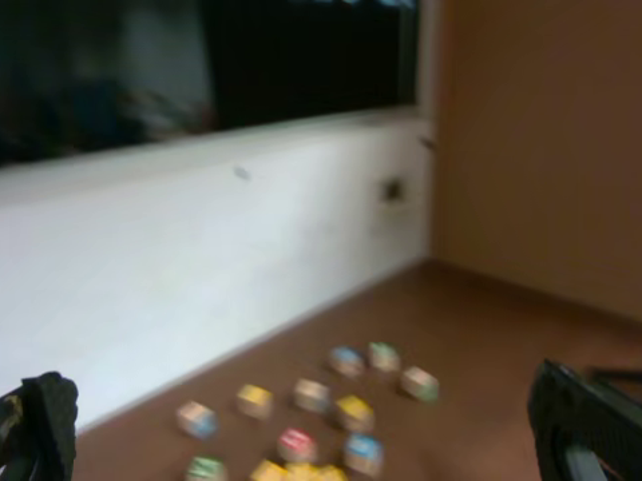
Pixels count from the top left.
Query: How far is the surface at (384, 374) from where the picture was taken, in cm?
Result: 75.7 centimeters.
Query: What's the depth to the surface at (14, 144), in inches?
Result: 20.2 inches.
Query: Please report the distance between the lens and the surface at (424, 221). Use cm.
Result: 112.7 centimeters.
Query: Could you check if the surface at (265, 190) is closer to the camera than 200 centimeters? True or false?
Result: True.
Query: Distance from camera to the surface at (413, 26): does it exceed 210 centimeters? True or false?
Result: False.
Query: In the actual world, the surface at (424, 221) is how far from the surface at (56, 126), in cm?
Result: 84.9 centimeters.
